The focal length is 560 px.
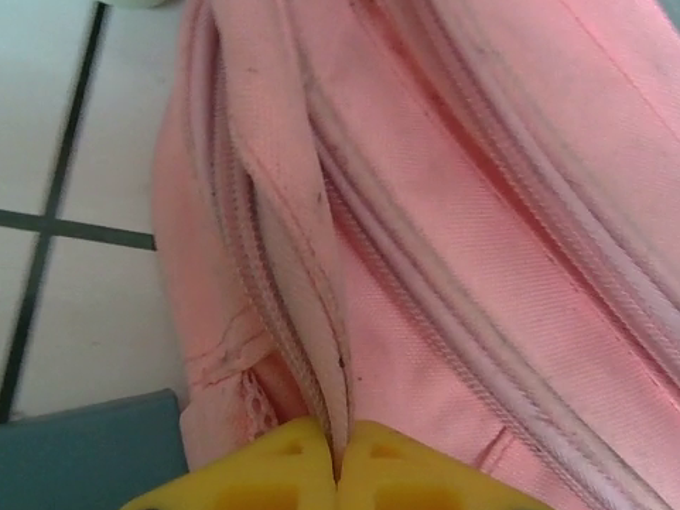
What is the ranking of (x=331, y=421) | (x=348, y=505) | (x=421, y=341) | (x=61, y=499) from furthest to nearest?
(x=421, y=341) → (x=61, y=499) → (x=331, y=421) → (x=348, y=505)

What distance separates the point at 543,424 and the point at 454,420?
23 mm

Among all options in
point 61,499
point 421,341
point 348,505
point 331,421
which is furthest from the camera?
point 421,341

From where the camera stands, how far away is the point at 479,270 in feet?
0.454

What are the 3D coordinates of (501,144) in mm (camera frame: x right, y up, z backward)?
(40, 27, -139)

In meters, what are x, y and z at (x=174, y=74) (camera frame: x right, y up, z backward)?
(-0.040, 0.043, -0.132)

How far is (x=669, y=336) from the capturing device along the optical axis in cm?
14.9

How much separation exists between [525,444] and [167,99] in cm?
12.5

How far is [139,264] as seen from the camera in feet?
0.431

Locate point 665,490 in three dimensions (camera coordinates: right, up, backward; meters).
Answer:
(0.084, -0.061, -0.145)

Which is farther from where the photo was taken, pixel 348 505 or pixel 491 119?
pixel 491 119

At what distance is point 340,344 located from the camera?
0.303 ft

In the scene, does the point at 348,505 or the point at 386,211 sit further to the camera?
the point at 386,211

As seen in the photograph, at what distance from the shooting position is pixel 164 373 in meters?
0.128

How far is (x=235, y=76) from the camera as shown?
0.105 metres

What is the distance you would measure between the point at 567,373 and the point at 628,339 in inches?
0.89

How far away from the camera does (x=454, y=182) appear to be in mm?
141

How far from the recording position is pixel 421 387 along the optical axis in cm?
13.6

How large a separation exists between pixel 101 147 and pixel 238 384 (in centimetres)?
6.8

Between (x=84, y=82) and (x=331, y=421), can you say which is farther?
(x=84, y=82)

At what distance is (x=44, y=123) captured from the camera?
0.132m

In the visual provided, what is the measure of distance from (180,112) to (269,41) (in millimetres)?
30

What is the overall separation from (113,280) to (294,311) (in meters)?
0.055
